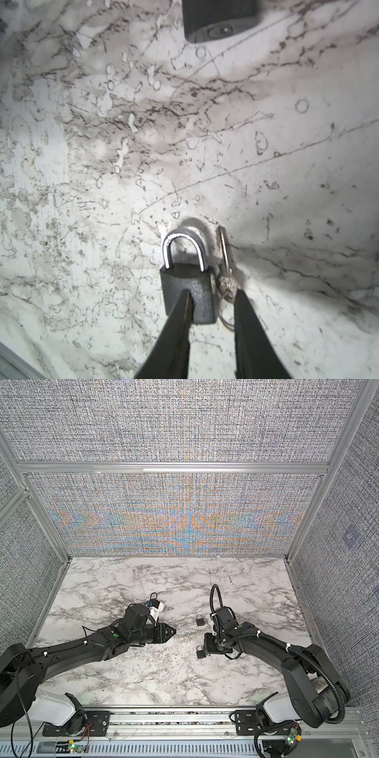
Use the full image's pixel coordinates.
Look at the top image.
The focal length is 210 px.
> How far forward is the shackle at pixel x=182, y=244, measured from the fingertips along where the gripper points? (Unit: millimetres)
36 millimetres.
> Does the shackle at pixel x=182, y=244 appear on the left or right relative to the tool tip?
Left.
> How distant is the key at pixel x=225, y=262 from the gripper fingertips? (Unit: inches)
1.0 inches.
